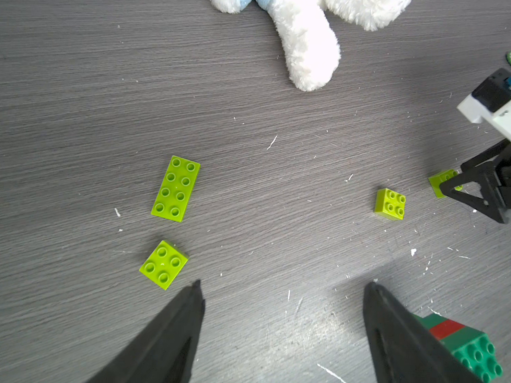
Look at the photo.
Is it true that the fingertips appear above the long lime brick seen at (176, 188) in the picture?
no
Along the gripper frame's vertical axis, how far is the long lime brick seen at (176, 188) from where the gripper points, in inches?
down: 1.7 inches
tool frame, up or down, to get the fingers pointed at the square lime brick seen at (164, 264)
down
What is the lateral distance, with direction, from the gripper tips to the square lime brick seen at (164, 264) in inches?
left: 4.4 inches
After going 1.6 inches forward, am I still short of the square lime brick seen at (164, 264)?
yes
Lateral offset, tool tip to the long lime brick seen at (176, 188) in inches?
left: 4.4 inches
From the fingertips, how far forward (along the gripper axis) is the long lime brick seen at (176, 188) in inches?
approximately 6.0 inches
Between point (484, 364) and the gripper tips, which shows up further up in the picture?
the gripper tips
